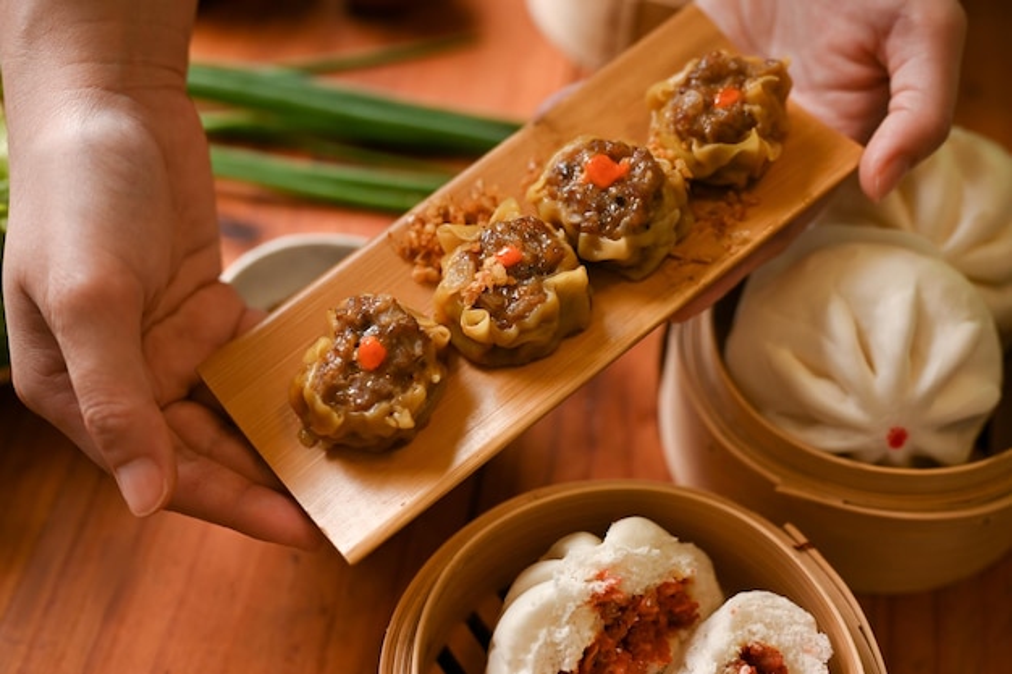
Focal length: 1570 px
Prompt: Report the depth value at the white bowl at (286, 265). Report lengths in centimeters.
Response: around 55.2 centimeters

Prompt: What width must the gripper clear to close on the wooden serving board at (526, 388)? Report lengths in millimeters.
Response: around 73 millimeters

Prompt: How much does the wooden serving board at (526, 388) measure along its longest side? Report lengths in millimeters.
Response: around 195 millimeters

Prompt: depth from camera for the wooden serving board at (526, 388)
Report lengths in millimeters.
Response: around 473 millimeters

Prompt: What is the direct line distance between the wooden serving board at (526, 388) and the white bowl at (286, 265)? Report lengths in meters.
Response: around 0.121 meters

